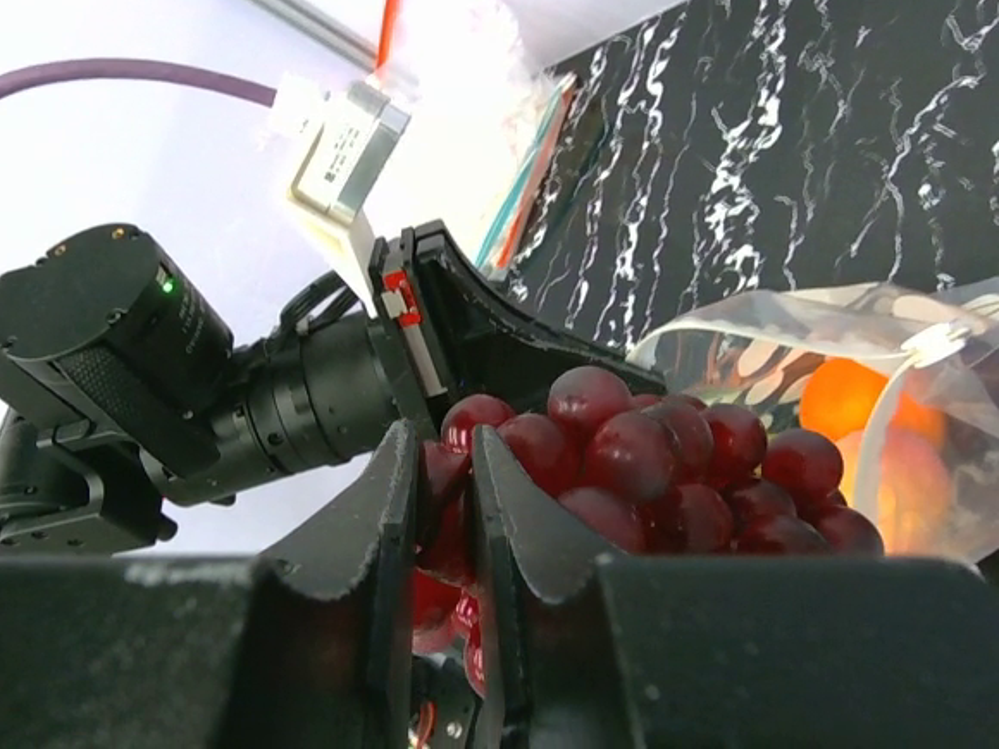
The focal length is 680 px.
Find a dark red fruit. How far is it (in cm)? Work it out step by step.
Location: (595, 507)
Edges: (572, 491), (644, 541)
Span in pixels = √((644 − 572)² + (541 − 491)²) = 88 px
Actual span ≈ 1.8 cm
Distance from the camera = focal length × actual span ÷ span in pixels = 680 × 1.8 ÷ 88 = 13.9 cm
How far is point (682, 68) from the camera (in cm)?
69.6
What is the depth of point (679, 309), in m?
0.60
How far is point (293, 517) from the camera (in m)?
0.95
